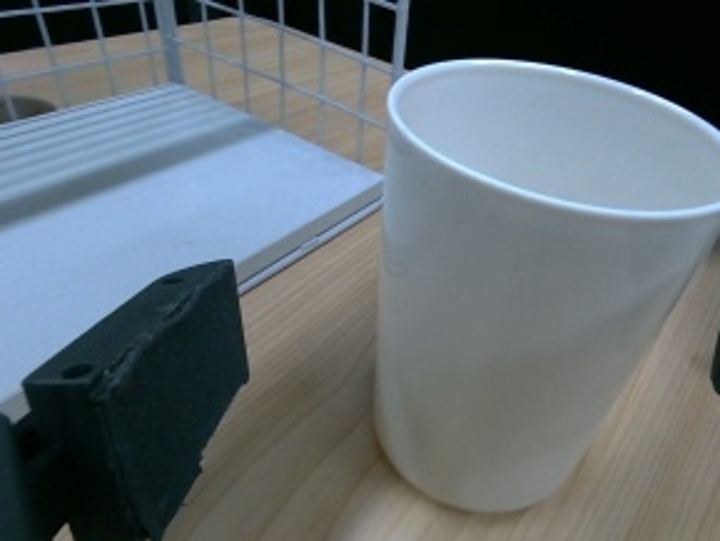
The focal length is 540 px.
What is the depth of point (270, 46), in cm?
44.3
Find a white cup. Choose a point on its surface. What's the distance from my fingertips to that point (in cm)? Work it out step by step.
Where the fingertips would meet: pixel (489, 309), depth ≈ 11.2 cm
White cup: pixel (536, 287), depth ≈ 9.8 cm
Forward = object depth − fingertip depth = 9.8 − 11.2 = -1.4 cm
Right of the fingertips ≈ 0.7 cm
Down from the fingertips ≈ -0.4 cm
Distance = √(forward² + right² + down²) = √((-1.4)² + 0.7² + (-0.4)²) = 1.6 cm
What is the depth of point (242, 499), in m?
0.146
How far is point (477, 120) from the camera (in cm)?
14.0
